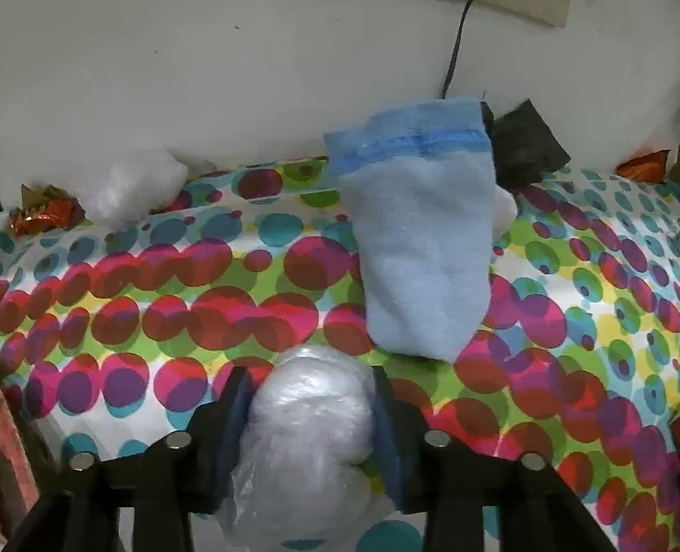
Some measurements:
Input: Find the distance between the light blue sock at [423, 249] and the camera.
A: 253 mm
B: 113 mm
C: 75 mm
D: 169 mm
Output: B
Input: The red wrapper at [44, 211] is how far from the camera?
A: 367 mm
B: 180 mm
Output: B
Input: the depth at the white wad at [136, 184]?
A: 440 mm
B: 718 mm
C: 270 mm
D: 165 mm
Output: D
